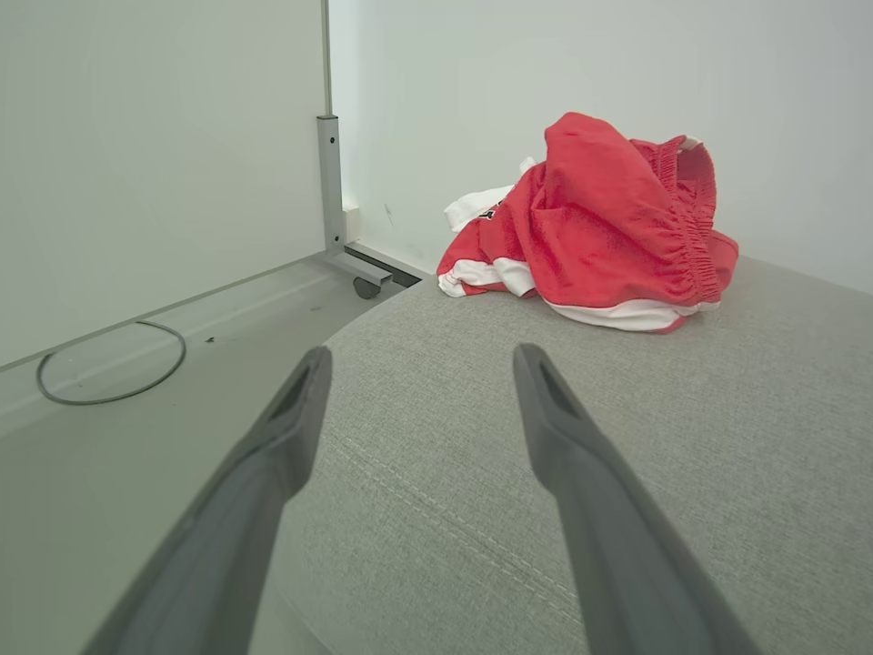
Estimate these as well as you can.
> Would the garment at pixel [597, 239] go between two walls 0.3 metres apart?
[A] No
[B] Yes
[B]
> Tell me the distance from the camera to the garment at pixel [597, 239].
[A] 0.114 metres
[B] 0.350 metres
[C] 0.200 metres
[B]
